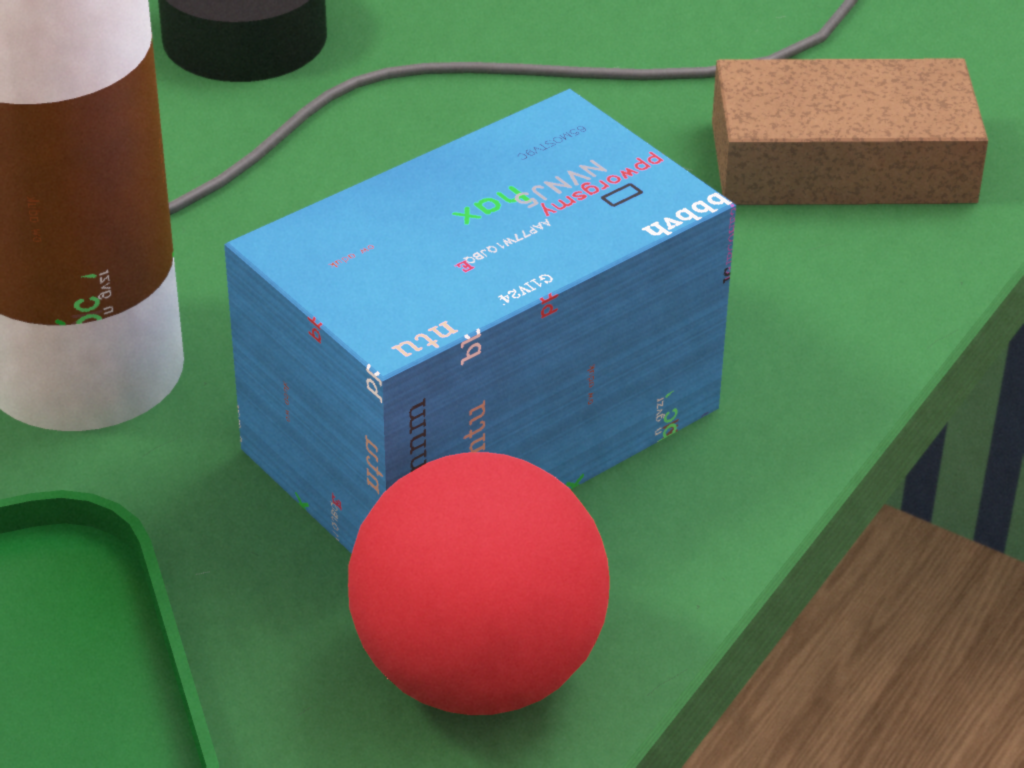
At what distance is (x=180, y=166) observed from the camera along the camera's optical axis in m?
0.828

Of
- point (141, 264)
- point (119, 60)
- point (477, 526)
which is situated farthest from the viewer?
point (141, 264)

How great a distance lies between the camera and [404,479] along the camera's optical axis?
629mm

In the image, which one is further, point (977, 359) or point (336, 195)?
point (977, 359)

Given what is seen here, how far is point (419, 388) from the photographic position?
642 millimetres

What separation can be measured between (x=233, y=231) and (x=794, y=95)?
18.8cm

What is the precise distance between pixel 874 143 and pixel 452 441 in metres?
0.211

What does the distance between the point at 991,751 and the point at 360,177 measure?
2.636 feet

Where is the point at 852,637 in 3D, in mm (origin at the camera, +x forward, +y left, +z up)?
(1564, -213, -159)

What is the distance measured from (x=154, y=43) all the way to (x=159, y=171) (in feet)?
0.649

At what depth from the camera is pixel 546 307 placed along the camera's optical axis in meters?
0.658

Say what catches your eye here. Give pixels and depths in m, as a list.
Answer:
- box (847, 131): 0.801 m

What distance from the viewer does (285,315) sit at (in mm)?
661

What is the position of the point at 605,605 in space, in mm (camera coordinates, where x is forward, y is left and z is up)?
(629, -24, -56)

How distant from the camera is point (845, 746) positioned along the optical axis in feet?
4.909

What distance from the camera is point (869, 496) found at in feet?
2.401

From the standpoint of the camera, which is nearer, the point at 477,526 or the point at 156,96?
the point at 477,526

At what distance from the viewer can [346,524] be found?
26.96 inches
